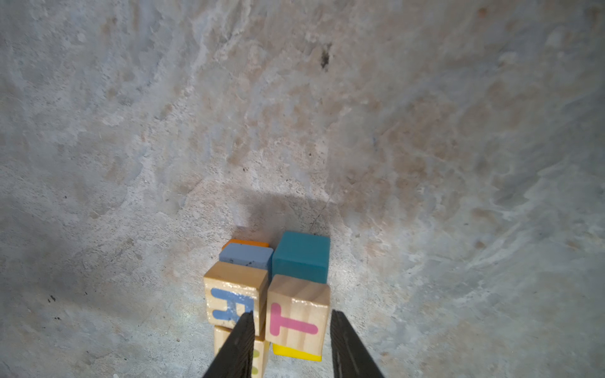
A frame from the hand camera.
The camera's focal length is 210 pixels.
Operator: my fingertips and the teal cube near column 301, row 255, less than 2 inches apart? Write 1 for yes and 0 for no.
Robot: 1
